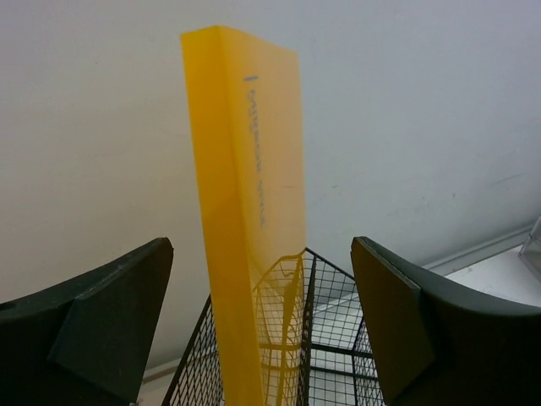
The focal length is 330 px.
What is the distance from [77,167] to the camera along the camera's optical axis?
32.2cm

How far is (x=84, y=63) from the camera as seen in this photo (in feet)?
0.943

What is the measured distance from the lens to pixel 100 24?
0.280 metres

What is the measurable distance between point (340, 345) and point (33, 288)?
410 mm

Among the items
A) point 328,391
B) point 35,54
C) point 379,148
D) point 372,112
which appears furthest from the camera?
point 379,148

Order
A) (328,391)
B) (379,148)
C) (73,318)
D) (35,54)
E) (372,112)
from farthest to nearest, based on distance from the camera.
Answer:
(379,148), (372,112), (328,391), (35,54), (73,318)

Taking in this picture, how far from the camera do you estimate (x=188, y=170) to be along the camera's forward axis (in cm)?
37.9

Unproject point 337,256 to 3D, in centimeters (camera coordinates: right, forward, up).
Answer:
(11.5, 58.4, -8.7)

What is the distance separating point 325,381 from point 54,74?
465mm

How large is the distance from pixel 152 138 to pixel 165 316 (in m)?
0.253

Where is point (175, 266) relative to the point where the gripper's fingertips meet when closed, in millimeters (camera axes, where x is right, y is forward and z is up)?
(-121, 280, -61)

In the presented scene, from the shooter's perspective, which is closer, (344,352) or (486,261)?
(344,352)

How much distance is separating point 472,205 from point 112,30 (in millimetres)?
753

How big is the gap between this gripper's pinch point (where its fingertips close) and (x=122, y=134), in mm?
247

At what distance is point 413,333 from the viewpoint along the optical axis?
8.4cm

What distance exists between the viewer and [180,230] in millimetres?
410

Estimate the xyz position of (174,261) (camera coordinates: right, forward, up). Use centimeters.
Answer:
(-12.7, 42.7, -7.0)

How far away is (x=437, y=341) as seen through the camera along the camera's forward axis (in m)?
0.072

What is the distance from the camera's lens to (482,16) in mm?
486

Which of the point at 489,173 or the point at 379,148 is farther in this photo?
the point at 489,173

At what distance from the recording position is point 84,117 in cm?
30.6

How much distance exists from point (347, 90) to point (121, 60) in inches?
10.80

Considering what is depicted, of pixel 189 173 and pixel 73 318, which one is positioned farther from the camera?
pixel 189 173

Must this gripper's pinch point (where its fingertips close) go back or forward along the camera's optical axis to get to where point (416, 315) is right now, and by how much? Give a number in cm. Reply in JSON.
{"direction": "back", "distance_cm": 6.7}

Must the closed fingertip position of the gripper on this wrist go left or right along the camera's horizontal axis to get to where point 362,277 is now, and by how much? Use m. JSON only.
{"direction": "right", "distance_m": 0.042}

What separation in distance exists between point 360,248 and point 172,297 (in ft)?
1.225

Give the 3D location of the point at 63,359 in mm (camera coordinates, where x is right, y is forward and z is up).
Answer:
(-47, 74, -35)
